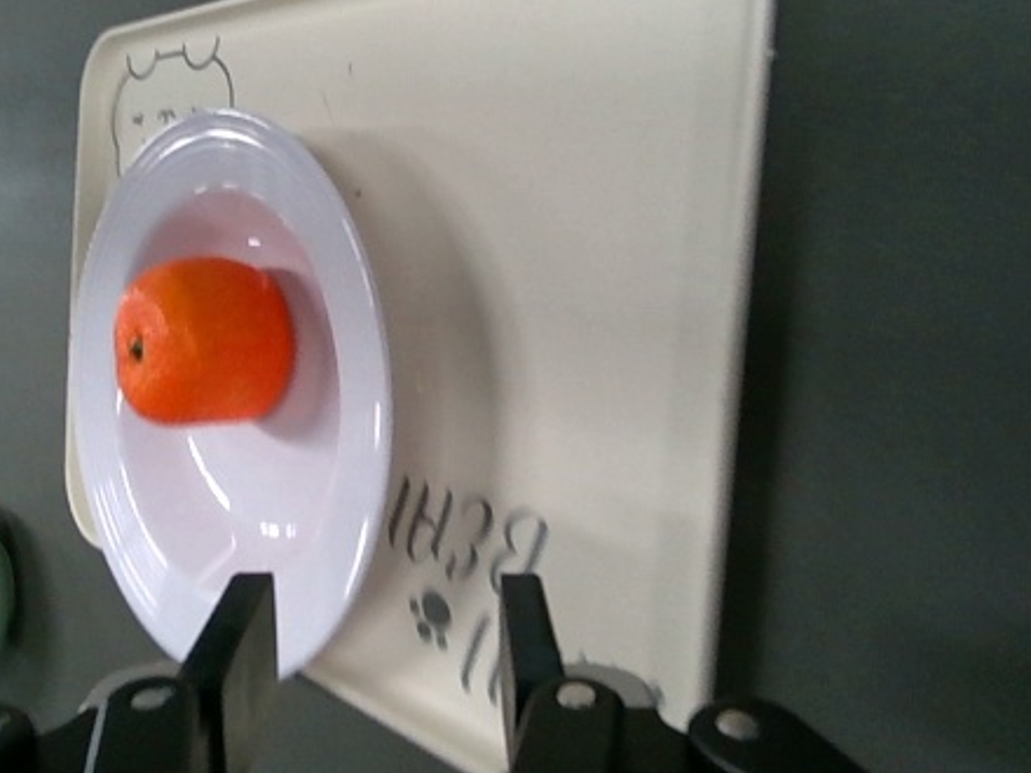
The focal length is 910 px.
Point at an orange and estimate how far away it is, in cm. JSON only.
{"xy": [200, 324], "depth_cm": 32.5}
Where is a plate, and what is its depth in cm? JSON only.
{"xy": [280, 495], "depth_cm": 36.7}
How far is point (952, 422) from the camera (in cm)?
20.2
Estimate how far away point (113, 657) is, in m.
0.483
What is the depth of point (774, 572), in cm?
23.1
